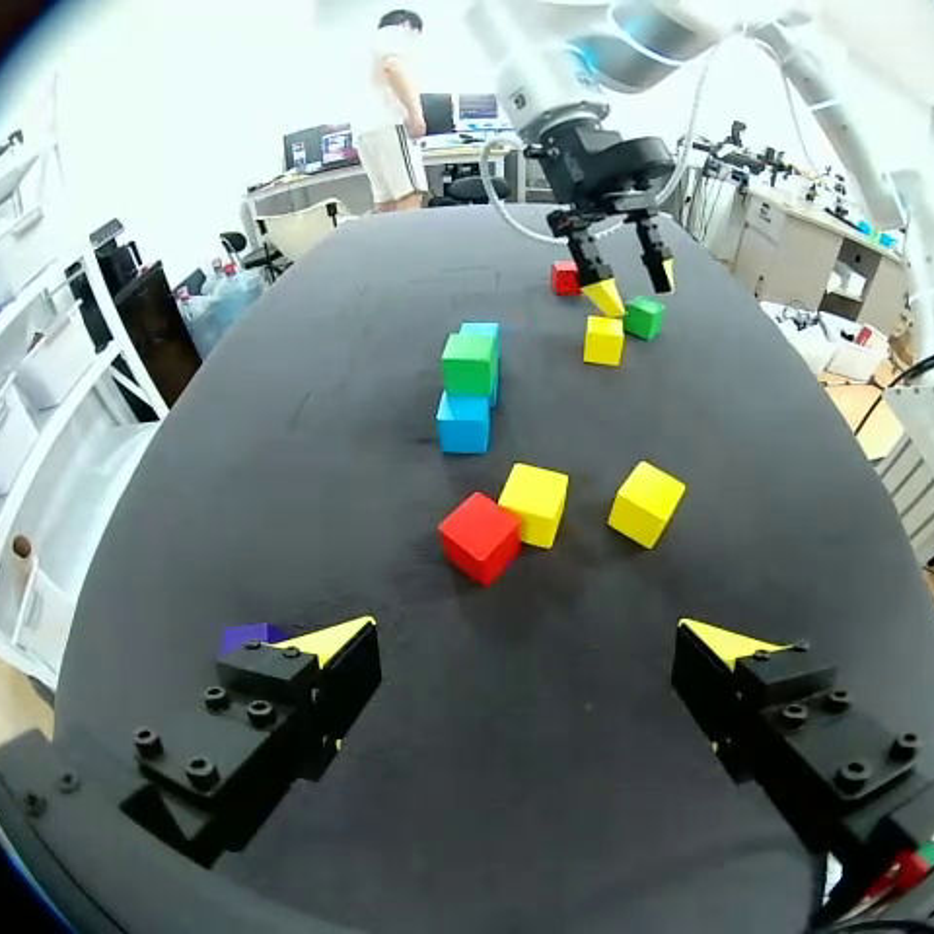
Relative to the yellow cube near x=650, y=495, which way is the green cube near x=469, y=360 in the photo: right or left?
left
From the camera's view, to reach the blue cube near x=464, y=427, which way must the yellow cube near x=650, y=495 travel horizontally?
left
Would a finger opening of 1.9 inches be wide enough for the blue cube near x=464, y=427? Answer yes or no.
yes
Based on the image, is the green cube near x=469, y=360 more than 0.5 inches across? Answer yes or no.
yes
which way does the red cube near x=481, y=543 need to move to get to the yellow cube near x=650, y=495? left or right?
right
